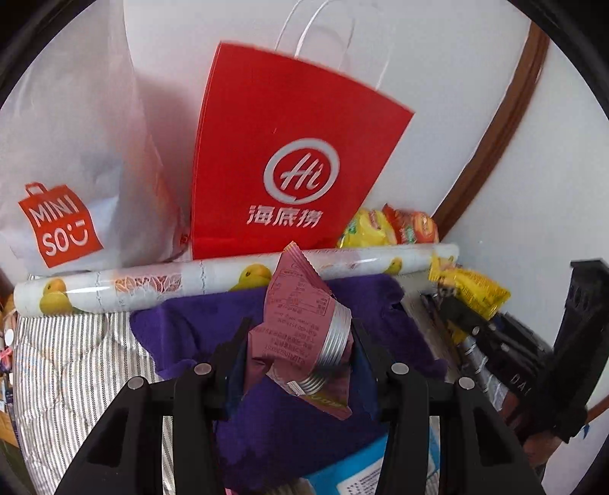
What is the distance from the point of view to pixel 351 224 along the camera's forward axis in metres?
0.401

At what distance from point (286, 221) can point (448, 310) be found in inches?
8.41

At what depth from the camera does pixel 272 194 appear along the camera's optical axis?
251 mm

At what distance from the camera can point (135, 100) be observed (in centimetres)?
13.1

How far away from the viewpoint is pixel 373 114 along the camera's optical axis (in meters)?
0.203

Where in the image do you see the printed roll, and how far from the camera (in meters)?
(228, 277), 0.247 meters

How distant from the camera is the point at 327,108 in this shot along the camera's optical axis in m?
0.185

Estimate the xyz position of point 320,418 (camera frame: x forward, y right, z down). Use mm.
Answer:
(220, 23, 172)

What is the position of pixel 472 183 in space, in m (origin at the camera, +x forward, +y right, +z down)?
(0.528, 0.515, -0.242)

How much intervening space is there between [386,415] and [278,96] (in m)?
0.224

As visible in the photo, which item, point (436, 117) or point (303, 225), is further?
point (436, 117)

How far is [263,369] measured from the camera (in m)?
0.093

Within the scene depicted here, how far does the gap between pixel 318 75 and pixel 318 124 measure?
5.1cm

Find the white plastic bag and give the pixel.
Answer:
(72, 159)

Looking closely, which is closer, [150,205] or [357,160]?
[150,205]

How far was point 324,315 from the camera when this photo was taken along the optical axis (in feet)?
0.332

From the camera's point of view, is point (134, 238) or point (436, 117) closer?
point (134, 238)

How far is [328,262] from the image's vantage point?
0.311 m

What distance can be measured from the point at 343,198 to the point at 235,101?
0.184 m
